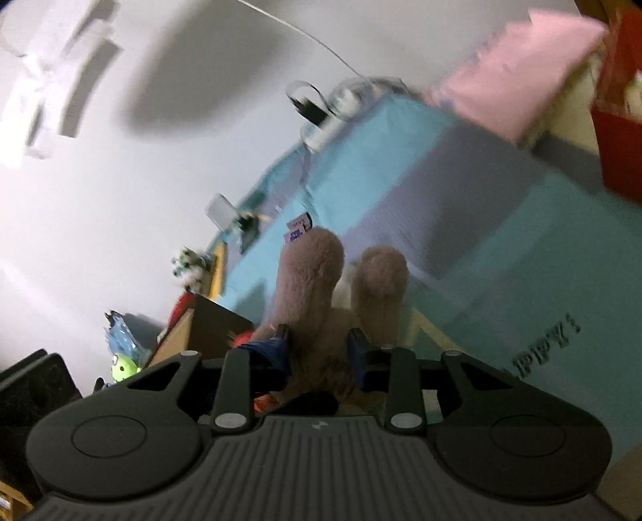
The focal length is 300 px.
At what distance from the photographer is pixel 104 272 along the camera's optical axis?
0.801 m

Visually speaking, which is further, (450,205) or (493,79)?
(493,79)

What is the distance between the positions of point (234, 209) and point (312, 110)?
0.284 m

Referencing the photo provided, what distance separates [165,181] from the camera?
685 millimetres

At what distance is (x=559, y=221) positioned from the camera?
0.572 ft

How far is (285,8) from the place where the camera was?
0.478m

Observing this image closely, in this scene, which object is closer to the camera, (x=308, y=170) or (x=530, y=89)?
(x=530, y=89)

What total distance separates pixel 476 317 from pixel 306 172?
494 mm

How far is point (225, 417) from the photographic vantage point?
61 millimetres

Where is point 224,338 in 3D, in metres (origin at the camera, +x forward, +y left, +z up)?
(0.407, 0.140, -0.109)

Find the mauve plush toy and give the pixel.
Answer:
(317, 281)

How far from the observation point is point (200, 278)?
2.657 ft

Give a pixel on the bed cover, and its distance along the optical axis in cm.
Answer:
(502,249), 20.9 cm

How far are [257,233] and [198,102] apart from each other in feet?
1.144

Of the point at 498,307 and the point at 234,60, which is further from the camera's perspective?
the point at 234,60

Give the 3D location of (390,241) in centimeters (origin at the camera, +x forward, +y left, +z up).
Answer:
(32.0, -7.4, 2.4)

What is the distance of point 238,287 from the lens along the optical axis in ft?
1.973

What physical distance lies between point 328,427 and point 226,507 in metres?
0.030

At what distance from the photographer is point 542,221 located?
0.187 m
